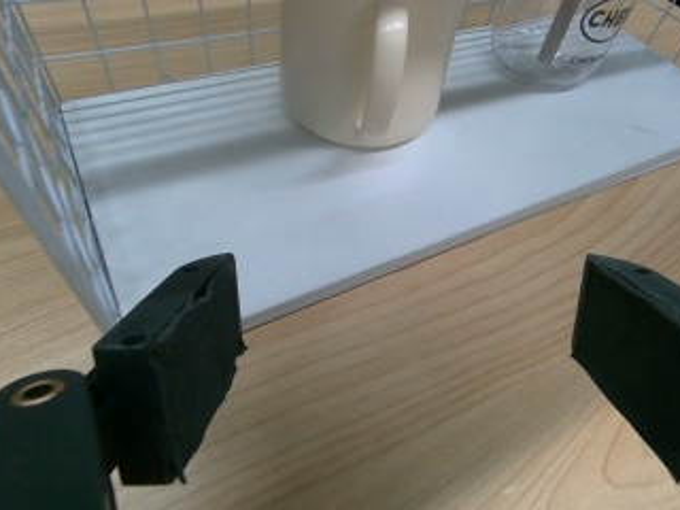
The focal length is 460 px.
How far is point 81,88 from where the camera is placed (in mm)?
266

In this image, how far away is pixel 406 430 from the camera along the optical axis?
169 millimetres

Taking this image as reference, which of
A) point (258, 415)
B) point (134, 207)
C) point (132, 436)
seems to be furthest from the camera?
point (134, 207)

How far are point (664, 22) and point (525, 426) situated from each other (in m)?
0.434

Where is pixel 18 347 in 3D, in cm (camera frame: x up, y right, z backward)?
(-3.4, -11.8, -17.3)

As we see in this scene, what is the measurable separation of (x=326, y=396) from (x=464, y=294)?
7.8cm

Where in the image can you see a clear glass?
[564,41]

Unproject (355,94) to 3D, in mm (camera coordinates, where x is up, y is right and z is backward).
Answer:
(70, 7, -200)

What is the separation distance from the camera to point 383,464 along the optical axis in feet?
0.530

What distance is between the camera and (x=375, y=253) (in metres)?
0.195

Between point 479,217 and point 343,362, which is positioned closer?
point 343,362

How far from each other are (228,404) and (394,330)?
0.235 ft

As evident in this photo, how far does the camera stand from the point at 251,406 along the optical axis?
0.555 ft

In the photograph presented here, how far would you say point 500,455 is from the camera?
6.52 inches

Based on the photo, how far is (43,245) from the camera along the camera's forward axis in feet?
0.360

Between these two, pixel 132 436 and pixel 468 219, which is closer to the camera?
pixel 132 436

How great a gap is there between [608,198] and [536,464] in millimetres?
161

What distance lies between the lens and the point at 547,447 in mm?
168

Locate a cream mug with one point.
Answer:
[368, 75]
